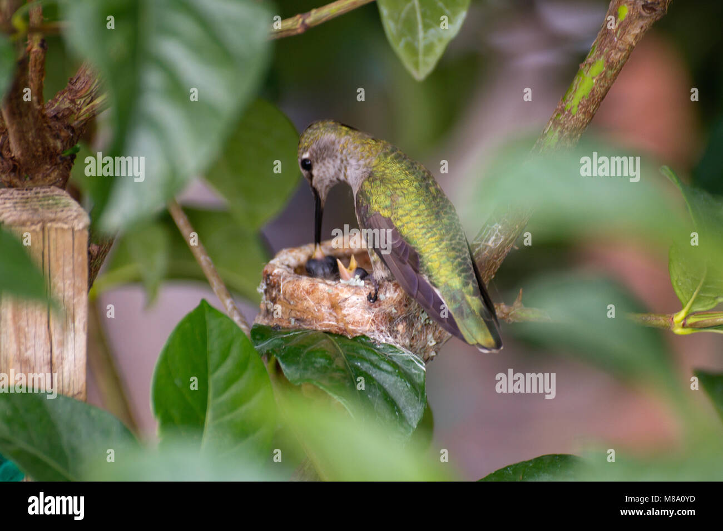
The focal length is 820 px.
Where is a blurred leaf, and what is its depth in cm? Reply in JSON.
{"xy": [572, 195], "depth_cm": 20.4}
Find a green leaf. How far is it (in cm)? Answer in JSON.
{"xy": [185, 466], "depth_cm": 23.2}
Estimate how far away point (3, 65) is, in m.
0.248
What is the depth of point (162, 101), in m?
0.237
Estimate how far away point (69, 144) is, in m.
0.338
